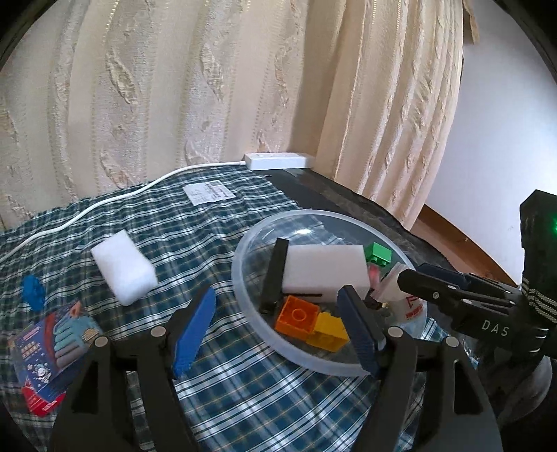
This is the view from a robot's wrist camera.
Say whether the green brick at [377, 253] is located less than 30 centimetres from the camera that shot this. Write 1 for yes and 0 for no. 1
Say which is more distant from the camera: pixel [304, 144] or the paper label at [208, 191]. Pixel [304, 144] is farther.
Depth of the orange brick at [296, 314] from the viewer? I'd say 18.3 centimetres.
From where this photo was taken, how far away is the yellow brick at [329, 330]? 16.1 centimetres from the camera.
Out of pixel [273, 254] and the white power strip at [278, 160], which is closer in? Pretty sure it's pixel [273, 254].
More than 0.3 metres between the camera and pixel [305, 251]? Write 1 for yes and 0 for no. 0
